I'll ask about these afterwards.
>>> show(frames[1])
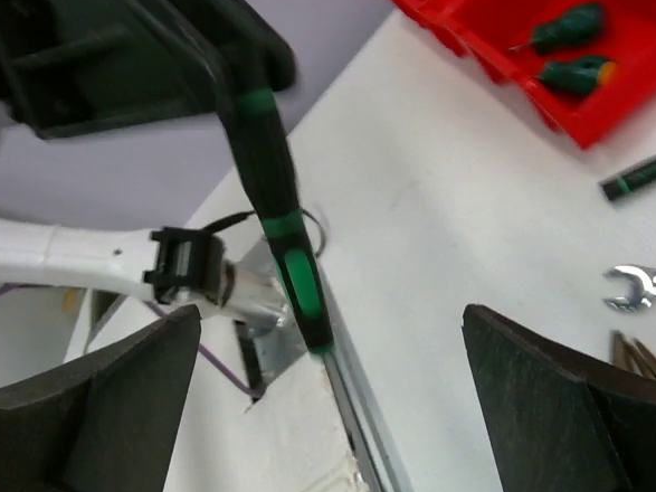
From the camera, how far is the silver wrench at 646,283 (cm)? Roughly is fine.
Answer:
Approximately 29 centimetres
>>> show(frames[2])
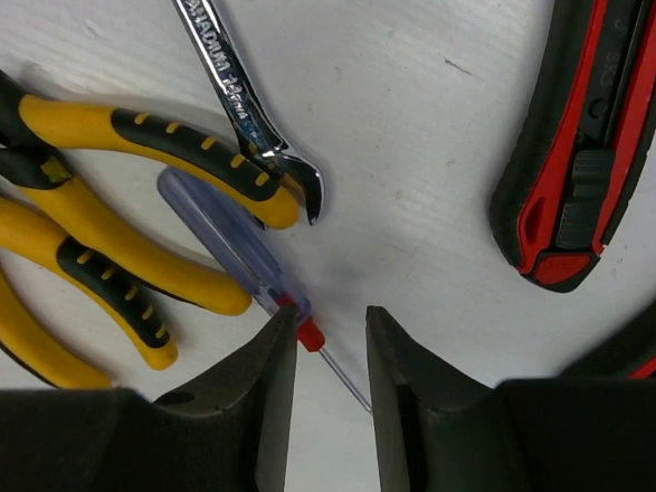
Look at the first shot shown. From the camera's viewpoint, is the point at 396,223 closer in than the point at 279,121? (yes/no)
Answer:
No
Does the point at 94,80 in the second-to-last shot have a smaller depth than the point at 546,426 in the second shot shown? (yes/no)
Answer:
No
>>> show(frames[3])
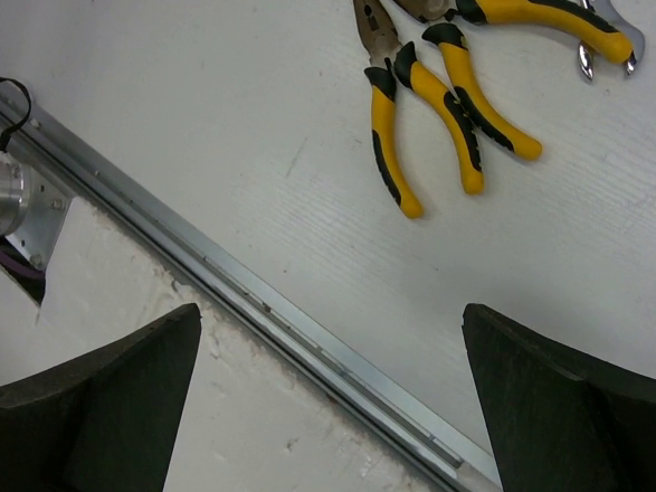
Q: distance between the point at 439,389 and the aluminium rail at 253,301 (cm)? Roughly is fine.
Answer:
Approximately 14 centimetres
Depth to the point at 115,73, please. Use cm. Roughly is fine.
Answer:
Approximately 38 centimetres
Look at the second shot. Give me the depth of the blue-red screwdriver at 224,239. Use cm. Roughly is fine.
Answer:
Approximately 15 centimetres
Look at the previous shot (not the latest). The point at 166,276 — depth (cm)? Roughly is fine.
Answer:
Approximately 15 centimetres
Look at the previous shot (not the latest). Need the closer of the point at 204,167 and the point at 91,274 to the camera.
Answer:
The point at 204,167
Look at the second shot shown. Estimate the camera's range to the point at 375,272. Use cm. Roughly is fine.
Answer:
Approximately 16 centimetres
